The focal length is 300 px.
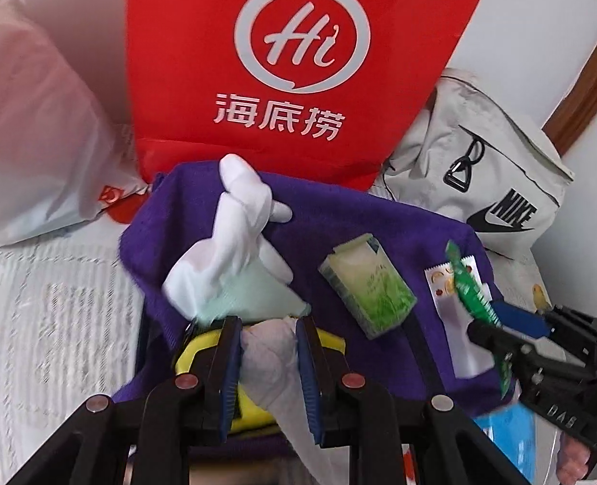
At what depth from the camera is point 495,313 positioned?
0.19 metres

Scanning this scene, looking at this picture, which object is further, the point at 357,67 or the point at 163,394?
the point at 357,67

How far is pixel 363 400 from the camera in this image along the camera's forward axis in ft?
0.23

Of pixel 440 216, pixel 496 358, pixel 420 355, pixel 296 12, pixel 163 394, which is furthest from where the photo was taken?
pixel 440 216

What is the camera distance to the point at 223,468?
10.5cm

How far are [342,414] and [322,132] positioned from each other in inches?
7.89

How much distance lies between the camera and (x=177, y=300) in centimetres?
16.2

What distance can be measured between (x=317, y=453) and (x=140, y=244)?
6.29 inches

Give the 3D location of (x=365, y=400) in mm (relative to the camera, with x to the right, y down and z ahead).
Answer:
(19, 42, 69)

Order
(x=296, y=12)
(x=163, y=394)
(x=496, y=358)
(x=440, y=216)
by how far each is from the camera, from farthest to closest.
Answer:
(x=440, y=216) > (x=496, y=358) > (x=296, y=12) > (x=163, y=394)

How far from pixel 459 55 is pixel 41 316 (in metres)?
0.54

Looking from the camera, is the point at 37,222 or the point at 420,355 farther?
the point at 420,355

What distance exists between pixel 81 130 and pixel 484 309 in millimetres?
313

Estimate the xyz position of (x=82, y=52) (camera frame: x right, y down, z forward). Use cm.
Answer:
(-20.0, -18.8, 18.1)

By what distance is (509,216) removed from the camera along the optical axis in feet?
1.00

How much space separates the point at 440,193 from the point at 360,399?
283 millimetres

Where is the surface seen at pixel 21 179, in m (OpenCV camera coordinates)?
(-0.171, -0.042, 0.120)

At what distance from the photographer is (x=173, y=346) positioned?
0.16 meters

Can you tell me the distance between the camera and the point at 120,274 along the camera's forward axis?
0.633 ft

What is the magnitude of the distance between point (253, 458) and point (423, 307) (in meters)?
0.21

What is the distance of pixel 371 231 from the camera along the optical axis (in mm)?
287

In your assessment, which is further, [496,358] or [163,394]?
[496,358]

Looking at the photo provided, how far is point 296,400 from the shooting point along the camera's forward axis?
0.11 meters
